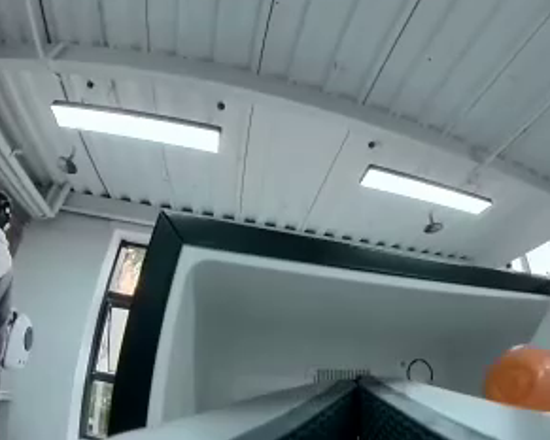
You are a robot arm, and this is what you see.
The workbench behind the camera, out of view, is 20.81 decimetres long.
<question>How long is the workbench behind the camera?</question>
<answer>20.81 decimetres</answer>
<question>In terms of distance to the camera, which is greater: the food near (539, 378) or the point near (292, 320)? Tell me briefly.</question>
<answer>Farther: the point near (292, 320)</answer>
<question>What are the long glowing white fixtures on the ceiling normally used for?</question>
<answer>Lighting the room</answer>
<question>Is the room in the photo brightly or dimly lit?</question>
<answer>Brightly lit</answer>
<question>From the camera's viewpoint, is the spot at (343, 216) closer in than the spot at (343, 101)? (Y/N)</question>
<answer>N</answer>
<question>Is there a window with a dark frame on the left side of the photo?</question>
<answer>Yes, there is a window with a dark frame on the left.</answer>
<question>Compute the depth of the spot at (439, 25) in camera coordinates. Tell me briefly.</question>
<answer>The depth is 51.1 inches.</answer>
